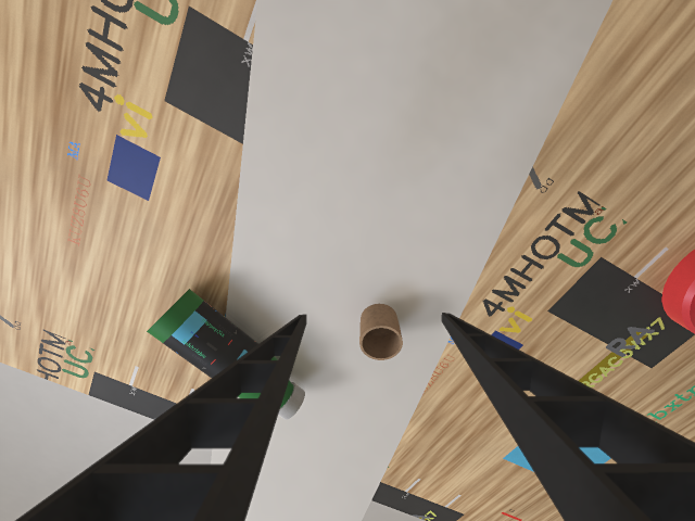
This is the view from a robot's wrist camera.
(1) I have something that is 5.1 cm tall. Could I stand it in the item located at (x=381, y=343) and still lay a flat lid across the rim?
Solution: no
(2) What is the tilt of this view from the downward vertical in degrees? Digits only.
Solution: 24
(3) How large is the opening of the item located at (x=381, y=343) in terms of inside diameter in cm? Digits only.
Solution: 3.0
